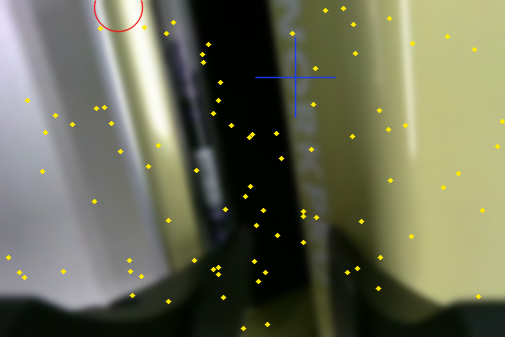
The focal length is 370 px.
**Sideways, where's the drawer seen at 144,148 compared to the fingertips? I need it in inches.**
2.1 left

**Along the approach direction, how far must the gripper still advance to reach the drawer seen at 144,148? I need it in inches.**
0.7

